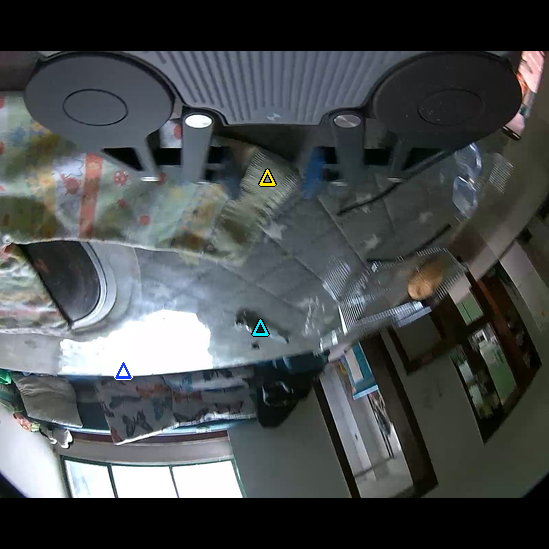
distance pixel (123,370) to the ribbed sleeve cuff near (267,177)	17.8 inches
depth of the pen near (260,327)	14.1 inches
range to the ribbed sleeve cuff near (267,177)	6.6 inches
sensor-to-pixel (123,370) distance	15.5 inches
